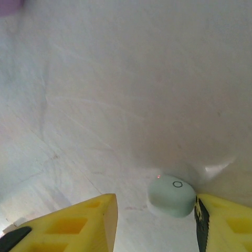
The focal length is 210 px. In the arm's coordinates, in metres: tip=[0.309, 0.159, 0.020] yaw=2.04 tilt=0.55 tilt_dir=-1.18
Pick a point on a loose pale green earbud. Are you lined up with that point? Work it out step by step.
Loose pale green earbud: at (171, 196)
Spot straight below the gripper: (155, 204)
Error right in the image ~ 0.008 m
Error up in the image ~ 0.008 m
Image right, in the arm's axes = (cos(yaw), sin(yaw)) = (cos(2.04), sin(2.04)) = (-0.452, 0.892)
Image up, in the arm's axes = (-sin(yaw), cos(yaw)) = (-0.892, -0.452)
Move = error right * image right + error up * image up = 0.008 * (-0.452, 0.892) + 0.008 * (-0.892, -0.452) = (-0.011, 0.004) m
Target = tip + move = (0.309, 0.159) + (-0.011, 0.004) = (0.298, 0.163) m
Length of the move = sqrt((-0.011)**2 + 0.004**2) = 0.012 m
Lined up (within 0.02 m)? 0.012 < 0.02, so yes
